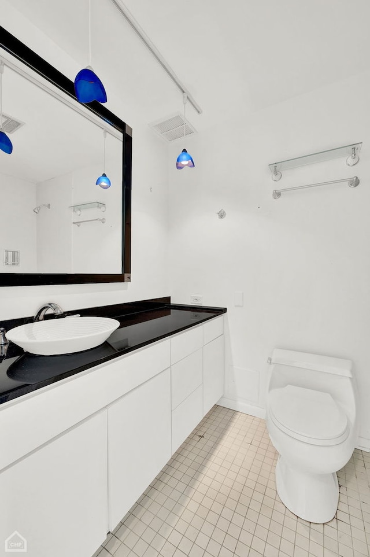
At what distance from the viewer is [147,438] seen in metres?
1.20

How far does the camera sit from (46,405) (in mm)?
779

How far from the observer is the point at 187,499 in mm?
1306

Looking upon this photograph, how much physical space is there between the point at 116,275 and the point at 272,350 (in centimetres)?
136

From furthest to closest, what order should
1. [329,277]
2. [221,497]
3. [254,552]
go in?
[329,277]
[221,497]
[254,552]

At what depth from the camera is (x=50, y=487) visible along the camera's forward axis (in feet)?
2.58

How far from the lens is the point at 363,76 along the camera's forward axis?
159 cm

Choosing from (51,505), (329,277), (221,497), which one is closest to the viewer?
(51,505)

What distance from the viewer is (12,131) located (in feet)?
3.95

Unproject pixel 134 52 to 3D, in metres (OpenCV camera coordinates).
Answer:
(-0.29, -1.32, 1.42)

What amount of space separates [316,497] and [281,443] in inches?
12.0

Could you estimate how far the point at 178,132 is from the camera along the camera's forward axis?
83.0 inches

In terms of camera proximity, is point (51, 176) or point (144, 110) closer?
point (51, 176)

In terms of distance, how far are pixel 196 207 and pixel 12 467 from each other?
2.06 m

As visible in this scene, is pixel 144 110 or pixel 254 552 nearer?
pixel 254 552

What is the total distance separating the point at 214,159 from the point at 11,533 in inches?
96.2

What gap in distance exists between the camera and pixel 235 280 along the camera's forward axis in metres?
2.07

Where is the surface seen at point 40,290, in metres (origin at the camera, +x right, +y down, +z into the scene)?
(-0.81, 0.07, 1.35)

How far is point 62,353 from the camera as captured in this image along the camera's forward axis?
958 mm

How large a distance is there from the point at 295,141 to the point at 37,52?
1715 millimetres

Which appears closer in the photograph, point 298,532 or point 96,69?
point 298,532

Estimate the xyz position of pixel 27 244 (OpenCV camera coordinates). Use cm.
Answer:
(-82, -18, 127)

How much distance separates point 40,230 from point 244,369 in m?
1.81
